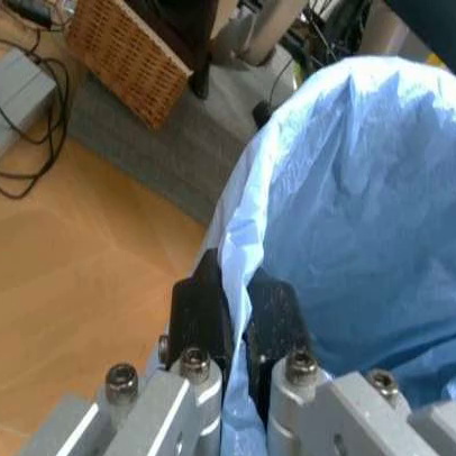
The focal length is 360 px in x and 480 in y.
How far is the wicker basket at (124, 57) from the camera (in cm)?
91.8
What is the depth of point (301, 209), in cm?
16.4
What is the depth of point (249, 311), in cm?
9.5
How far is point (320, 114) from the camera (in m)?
0.14
